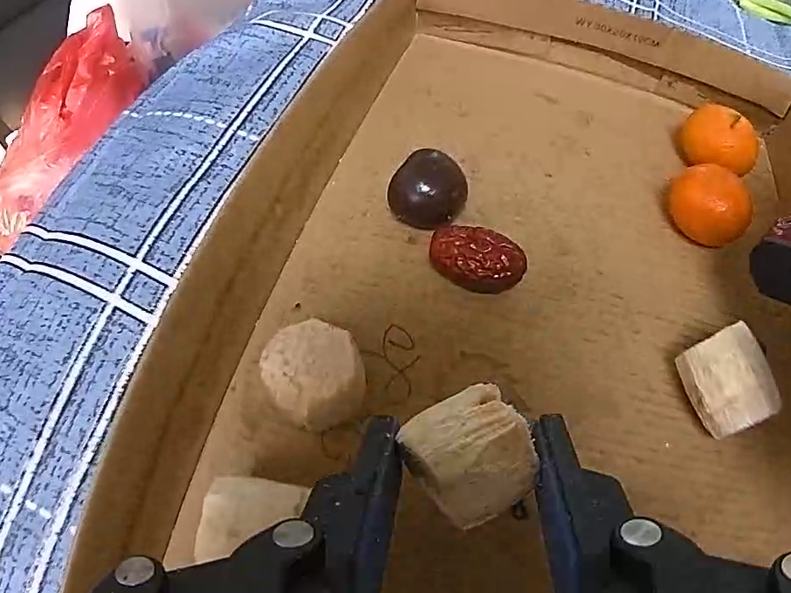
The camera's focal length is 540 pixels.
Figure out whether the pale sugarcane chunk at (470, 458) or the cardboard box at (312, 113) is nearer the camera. pale sugarcane chunk
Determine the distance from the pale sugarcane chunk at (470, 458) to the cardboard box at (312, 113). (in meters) 0.13
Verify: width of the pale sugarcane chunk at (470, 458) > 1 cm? Yes
